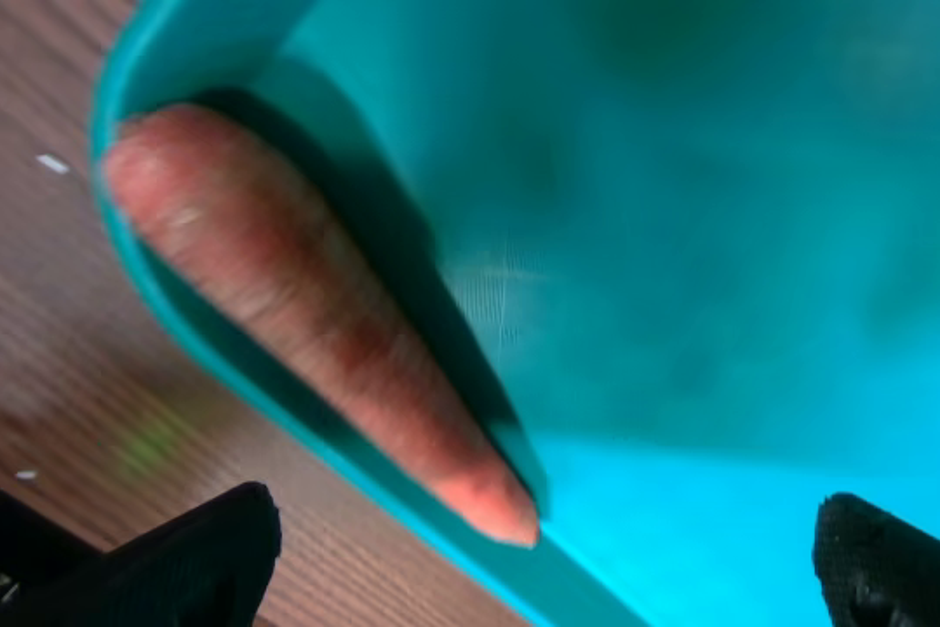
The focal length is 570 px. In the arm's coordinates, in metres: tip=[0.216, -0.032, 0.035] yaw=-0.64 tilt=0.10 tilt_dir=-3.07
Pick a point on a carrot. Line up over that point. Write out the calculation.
Carrot: at (227, 211)
Spot straight below the gripper: (558, 365)
Offset right in the picture ≈ -0.053 m
Offset up in the picture ≈ 0.045 m
Picture right, in the arm's axes = (cos(yaw), sin(yaw)) = (cos(-0.64), sin(-0.64)) = (0.802, -0.597)
Picture up, in the arm's axes = (-sin(yaw), cos(yaw)) = (0.597, 0.802)
Move = offset right × picture right + offset up × picture up = -0.053 × (0.802, -0.597) + 0.045 × (0.597, 0.802) = (-0.016, 0.068) m
Goal = tip + move = (0.216, -0.032) + (-0.016, 0.068) = (0.200, 0.036) m
Length of the move = √((-0.016)² + 0.068²) = 0.070 m
Already lined up (within 0.02 m)? 0.070 ≥ 0.02, so no
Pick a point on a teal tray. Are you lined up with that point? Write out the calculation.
Teal tray: at (723, 215)
Spot straight below the gripper: (558, 365)
Offset right in the picture ≈ 0.032 m
Offset up in the picture ≈ 0.039 m
Picture right, in the arm's axes = (cos(yaw), sin(yaw)) = (cos(-0.64), sin(-0.64)) = (0.802, -0.597)
Picture up, in the arm's axes = (-sin(yaw), cos(yaw)) = (0.597, 0.802)
Move = offset right × picture right + offset up × picture up = 0.032 × (0.802, -0.597) + 0.039 × (0.597, 0.802) = (0.049, 0.012) m
Goal = tip + move = (0.216, -0.032) + (0.049, 0.012) = (0.265, -0.020) m
Length of the move = √(0.049² + 0.012²) = 0.050 m
Lined up (within 0.02 m)? 0.050 ≥ 0.02, so no
